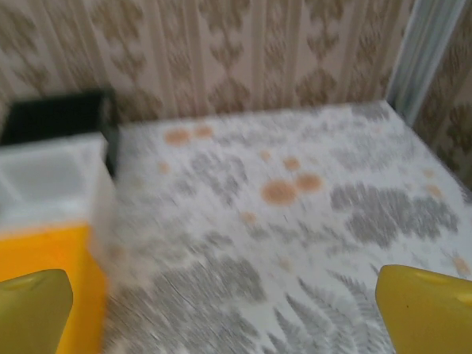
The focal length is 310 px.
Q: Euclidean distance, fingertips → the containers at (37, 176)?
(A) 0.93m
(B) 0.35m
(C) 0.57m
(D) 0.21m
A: (B) 0.35m
